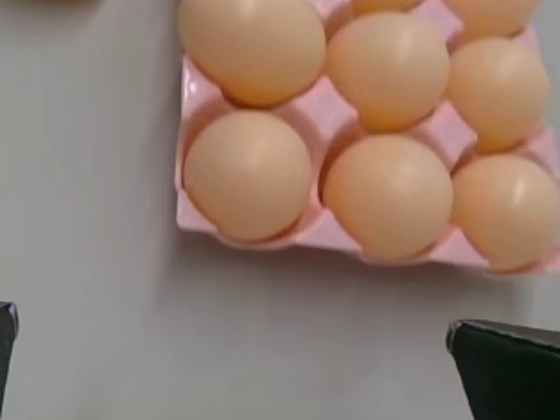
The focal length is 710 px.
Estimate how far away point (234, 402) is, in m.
0.22
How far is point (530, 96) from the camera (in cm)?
23.7
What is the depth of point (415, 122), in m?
0.24
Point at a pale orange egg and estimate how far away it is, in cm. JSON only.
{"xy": [508, 203], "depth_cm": 22.2}
